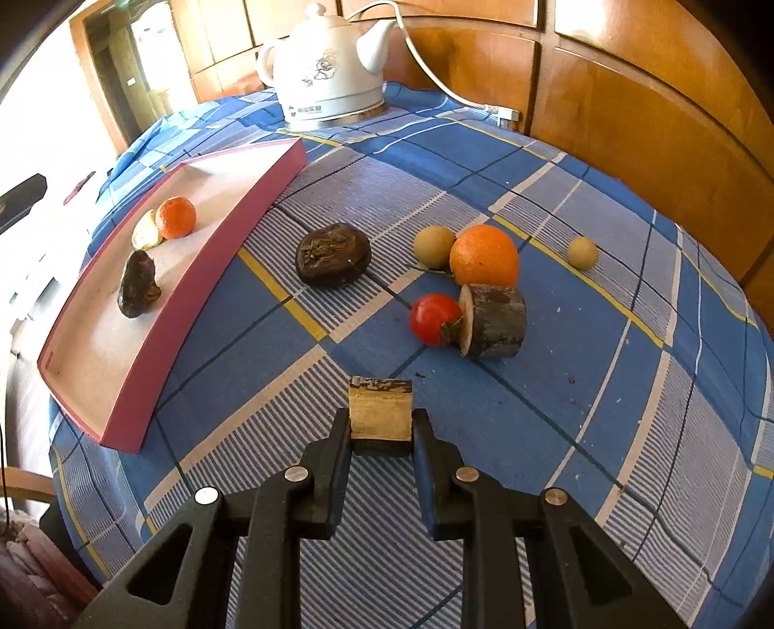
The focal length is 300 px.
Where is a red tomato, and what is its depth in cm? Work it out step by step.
Position in the image: (436, 320)
Opposite edges: (436, 293), (436, 346)
Apparent span = 346 - 293 = 53 px
True span: about 2.5 cm
Depth = focal length * true span / apparent span = 300 * 2.5 / 53 = 14.2 cm
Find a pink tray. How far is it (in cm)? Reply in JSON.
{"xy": [131, 416], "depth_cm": 11.7}
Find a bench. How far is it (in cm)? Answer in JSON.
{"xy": [605, 436], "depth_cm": 12.0}
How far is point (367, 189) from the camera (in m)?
0.223
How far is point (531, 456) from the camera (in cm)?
12.1
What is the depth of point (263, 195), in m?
0.206
